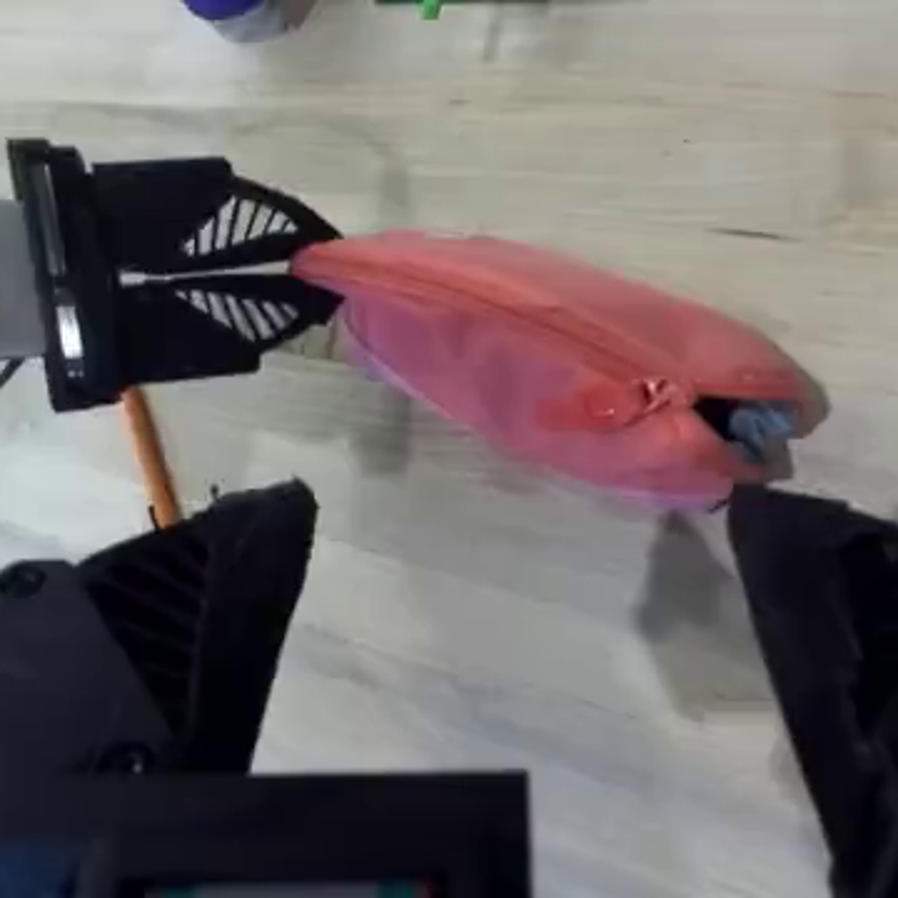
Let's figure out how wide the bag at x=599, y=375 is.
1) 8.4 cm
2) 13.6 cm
1) 8.4 cm

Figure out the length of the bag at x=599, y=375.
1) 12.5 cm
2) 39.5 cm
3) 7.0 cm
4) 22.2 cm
4) 22.2 cm

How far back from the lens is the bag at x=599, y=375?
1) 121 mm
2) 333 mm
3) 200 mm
2) 333 mm

